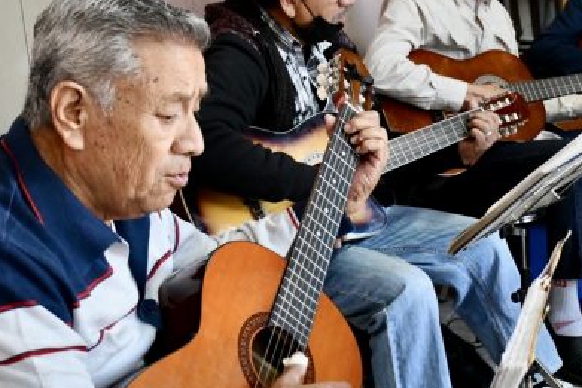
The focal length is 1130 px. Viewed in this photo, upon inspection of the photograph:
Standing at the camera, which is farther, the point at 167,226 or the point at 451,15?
the point at 451,15

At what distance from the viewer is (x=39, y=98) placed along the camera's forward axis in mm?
1341

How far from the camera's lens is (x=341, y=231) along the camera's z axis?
220cm

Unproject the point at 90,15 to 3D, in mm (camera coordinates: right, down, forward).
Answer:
(-231, -206, 1338)

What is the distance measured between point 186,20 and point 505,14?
2264 millimetres

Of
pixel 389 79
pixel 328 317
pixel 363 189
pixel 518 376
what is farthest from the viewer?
pixel 389 79

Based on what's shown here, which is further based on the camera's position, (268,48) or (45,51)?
(268,48)

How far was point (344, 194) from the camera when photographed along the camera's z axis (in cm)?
184

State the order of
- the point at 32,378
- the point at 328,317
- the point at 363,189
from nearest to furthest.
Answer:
the point at 32,378 < the point at 328,317 < the point at 363,189

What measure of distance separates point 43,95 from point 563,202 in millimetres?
1941

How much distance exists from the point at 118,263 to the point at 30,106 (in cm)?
22

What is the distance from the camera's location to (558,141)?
3041 millimetres

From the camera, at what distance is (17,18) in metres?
2.40

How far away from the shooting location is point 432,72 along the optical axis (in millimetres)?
3126

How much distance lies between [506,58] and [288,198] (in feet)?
3.79

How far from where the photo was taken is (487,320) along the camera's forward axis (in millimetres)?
2541

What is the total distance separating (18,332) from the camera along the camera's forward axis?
3.89ft

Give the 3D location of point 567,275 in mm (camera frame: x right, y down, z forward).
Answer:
(745, 221, 2998)

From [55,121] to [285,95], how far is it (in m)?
1.15

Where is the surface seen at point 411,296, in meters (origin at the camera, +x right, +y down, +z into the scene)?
(0.24, 0.20, 2.20)

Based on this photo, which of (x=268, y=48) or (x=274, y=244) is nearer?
(x=274, y=244)

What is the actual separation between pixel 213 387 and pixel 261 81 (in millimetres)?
1093

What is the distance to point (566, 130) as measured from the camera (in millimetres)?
3327
